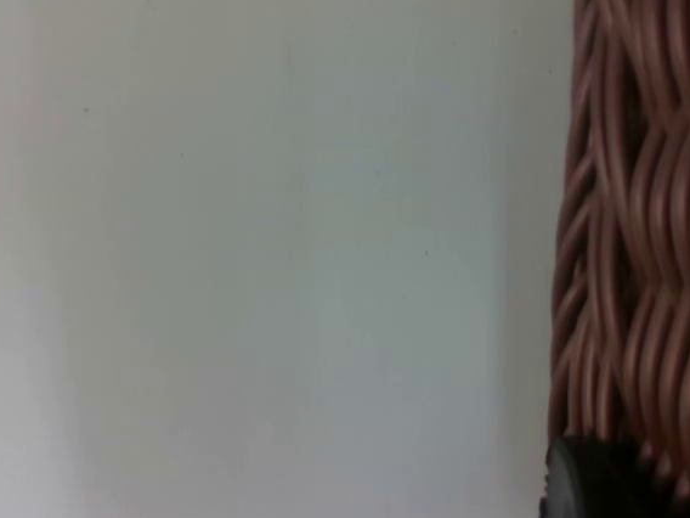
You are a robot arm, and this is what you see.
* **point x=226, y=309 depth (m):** 0.238
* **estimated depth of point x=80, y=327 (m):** 0.229
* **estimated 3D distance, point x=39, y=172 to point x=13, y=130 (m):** 0.013
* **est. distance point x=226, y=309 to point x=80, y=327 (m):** 0.044
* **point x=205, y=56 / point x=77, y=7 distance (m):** 0.038
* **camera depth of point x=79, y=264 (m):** 0.226
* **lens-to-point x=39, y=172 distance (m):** 0.220
